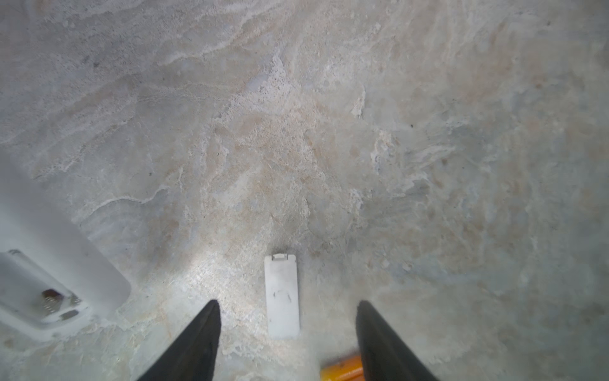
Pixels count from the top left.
How wide do my fingers need to spread to hold the white battery cover at pixel 282,297? Tell me briefly. Answer: 2.5 cm wide.
Determine the distance from the marble table at pixel 329,115 to the white battery cover at pixel 282,297. Tell me briefly. Answer: Roughly 14.1 cm.
How long is the white battery cover at pixel 282,297 in reality? Tell me briefly. Answer: I'd put the white battery cover at pixel 282,297 at 6.2 cm.
farther from camera: the remote control at pixel 49,286 or the marble table at pixel 329,115? Tell me briefly. Answer: That's the marble table.
